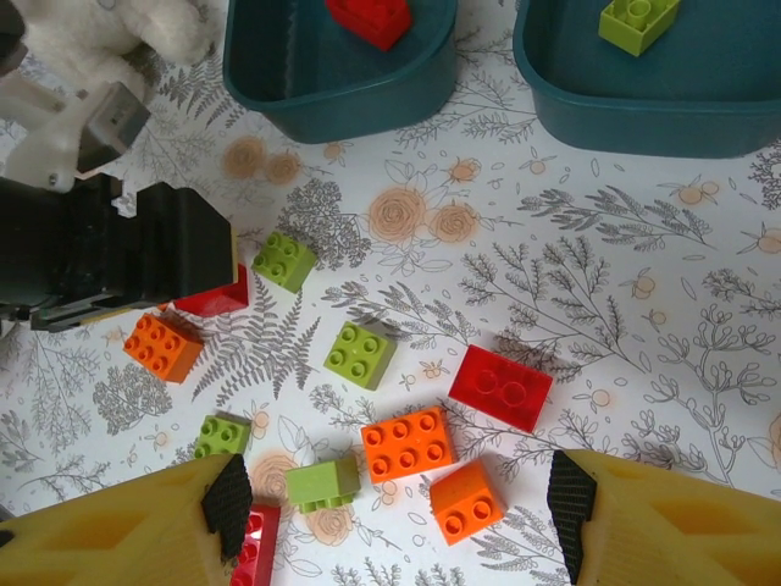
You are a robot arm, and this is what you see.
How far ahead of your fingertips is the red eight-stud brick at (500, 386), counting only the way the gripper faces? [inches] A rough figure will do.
6
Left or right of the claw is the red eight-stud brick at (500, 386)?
right
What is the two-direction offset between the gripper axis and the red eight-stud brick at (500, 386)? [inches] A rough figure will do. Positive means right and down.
2, 3
